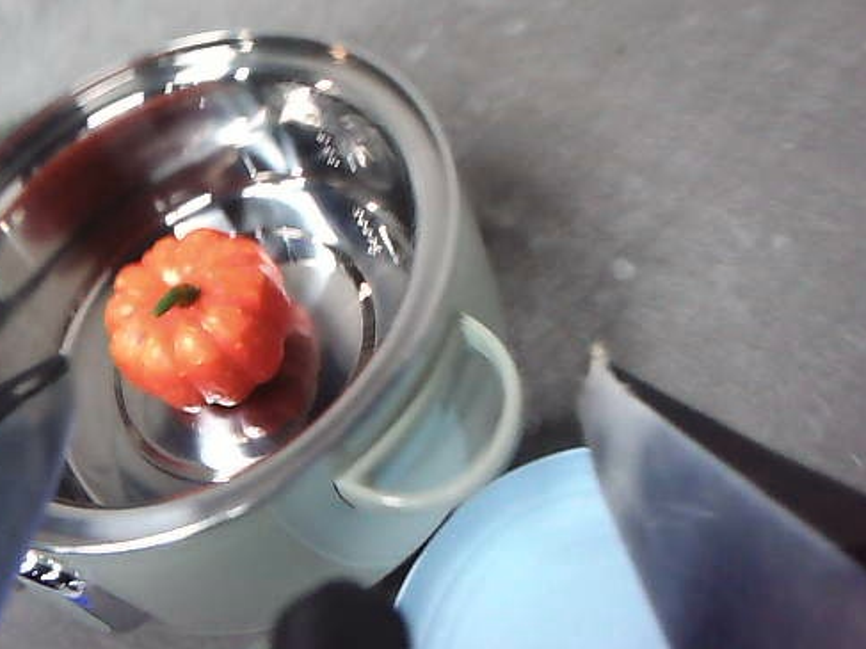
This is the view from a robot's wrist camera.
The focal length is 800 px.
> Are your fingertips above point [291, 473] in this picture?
Yes.
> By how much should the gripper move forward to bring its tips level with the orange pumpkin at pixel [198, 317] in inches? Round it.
Around 7 in.
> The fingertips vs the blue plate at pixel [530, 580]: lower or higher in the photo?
Higher.
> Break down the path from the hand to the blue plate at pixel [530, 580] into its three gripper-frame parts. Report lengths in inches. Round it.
Right 3 in, down 7 in and forward 5 in.
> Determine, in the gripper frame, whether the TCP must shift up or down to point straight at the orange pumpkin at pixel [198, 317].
Down.
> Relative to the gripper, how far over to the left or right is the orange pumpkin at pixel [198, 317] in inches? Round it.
Left 2 in.
